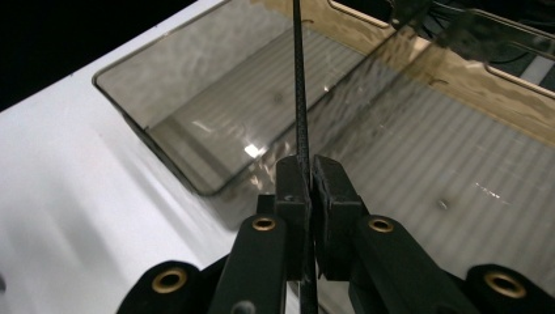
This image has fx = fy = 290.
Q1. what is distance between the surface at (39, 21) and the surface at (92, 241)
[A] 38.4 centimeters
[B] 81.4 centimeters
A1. [A] 38.4 centimeters

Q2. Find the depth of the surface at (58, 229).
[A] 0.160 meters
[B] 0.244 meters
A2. [B] 0.244 meters

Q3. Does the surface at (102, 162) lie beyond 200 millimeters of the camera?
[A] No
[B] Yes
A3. [B] Yes

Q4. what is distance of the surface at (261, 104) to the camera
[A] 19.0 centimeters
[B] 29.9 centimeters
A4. [B] 29.9 centimeters

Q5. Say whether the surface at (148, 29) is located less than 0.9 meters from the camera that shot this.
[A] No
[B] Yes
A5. [B] Yes

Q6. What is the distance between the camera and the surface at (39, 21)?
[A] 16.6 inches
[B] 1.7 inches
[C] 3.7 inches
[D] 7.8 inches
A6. [A] 16.6 inches

